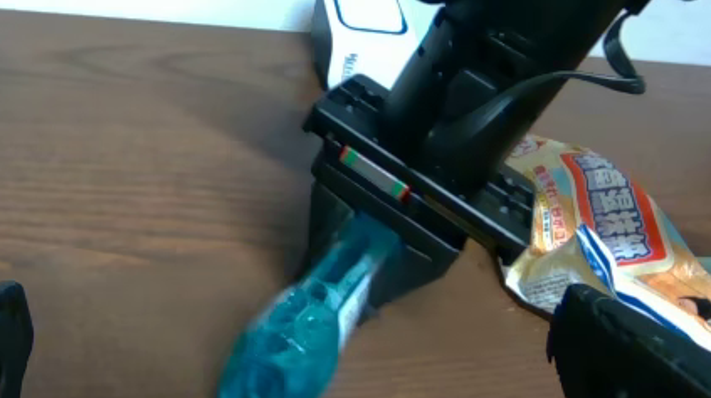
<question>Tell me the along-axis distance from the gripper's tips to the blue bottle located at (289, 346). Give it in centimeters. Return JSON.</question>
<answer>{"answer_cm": 8.5}</answer>
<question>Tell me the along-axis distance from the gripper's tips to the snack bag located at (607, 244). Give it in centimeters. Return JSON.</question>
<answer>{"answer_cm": 19.7}</answer>
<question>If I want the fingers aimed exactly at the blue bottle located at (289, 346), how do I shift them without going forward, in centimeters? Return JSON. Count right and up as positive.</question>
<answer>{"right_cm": 0.1, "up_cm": -10.4}</answer>
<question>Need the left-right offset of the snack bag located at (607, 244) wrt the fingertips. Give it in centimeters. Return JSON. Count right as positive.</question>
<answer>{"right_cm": 19.7}</answer>
